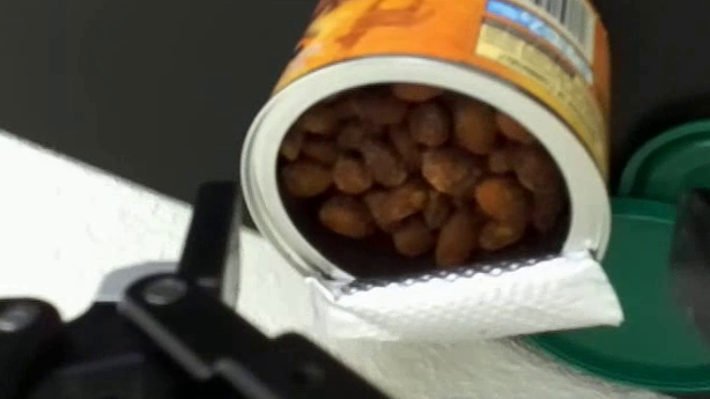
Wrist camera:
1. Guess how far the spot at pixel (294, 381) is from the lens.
9.3 centimeters.
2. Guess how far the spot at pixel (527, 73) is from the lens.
17.8 centimeters.
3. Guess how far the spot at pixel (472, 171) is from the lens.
20.4 centimeters.
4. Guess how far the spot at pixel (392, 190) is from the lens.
21.2 centimeters.
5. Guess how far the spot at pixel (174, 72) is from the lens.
27.7 centimeters.
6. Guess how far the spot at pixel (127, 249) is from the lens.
34.2 centimeters.
